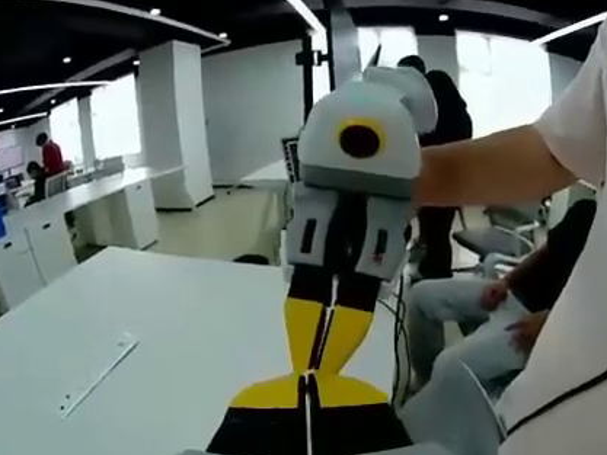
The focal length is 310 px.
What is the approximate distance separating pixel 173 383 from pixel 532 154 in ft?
2.259

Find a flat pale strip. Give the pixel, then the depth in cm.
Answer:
(98,377), 50.2 cm

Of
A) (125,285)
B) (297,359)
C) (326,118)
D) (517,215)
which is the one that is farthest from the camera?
(517,215)

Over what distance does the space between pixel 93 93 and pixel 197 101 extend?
2787 mm

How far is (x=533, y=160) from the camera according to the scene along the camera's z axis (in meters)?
0.254

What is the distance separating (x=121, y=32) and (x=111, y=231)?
261.2 centimetres

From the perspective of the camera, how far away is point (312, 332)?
0.153 metres

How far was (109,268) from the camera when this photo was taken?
1003 mm

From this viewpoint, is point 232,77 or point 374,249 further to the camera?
point 232,77

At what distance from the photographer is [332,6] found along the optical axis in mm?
605

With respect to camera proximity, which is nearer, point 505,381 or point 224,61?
point 505,381

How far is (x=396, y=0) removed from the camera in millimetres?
2931

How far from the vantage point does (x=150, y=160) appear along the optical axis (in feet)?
14.280

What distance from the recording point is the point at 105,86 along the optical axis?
471.6 cm

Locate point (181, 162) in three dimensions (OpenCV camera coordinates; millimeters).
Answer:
(-1799, -967, 4212)

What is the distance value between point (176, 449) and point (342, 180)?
0.489 meters

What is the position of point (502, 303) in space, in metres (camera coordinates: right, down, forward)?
(0.677, 0.255, 0.861)

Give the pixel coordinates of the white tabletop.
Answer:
(34,433)

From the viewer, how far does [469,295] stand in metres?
0.968
